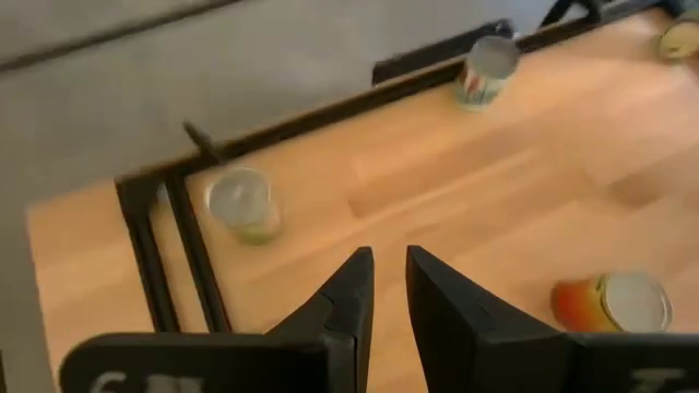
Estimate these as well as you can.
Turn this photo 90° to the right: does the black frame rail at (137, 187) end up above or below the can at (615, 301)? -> above
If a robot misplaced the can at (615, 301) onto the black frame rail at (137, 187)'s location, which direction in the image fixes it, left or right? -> right
